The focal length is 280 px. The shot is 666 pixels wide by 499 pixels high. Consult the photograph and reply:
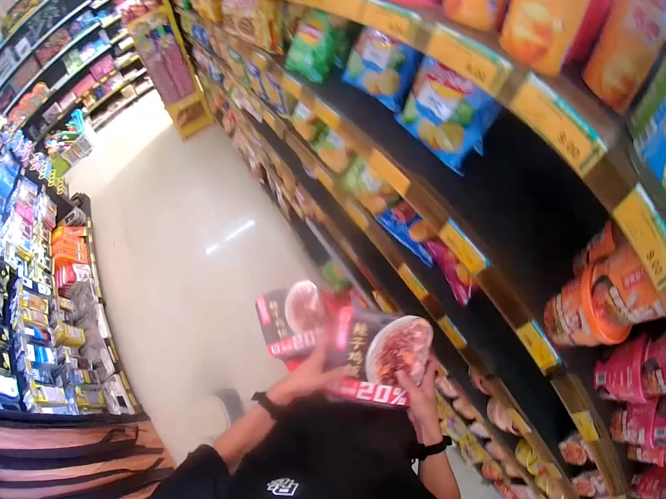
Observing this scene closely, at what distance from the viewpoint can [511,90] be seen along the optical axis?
0.592 ft

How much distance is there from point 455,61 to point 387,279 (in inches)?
27.69

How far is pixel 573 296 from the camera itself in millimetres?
253

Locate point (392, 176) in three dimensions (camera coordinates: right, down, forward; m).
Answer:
(0.100, -0.122, 0.454)

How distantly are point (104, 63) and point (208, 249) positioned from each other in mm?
2896

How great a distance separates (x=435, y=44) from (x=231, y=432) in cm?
62.5

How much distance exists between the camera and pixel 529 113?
0.176 meters

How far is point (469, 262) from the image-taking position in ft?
1.281

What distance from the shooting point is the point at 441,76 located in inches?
13.65

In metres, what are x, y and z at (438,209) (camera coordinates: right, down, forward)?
(0.166, -0.062, 0.423)

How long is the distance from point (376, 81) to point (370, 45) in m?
0.075

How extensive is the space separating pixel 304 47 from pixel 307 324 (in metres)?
0.651

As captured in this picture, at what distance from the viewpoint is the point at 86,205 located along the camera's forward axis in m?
1.845

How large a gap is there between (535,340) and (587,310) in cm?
12.4

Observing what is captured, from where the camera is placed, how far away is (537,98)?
0.164m

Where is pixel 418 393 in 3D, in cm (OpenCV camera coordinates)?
(13.8, 23.6, 40.4)

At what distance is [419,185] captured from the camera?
430 millimetres

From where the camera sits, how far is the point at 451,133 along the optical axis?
387 millimetres
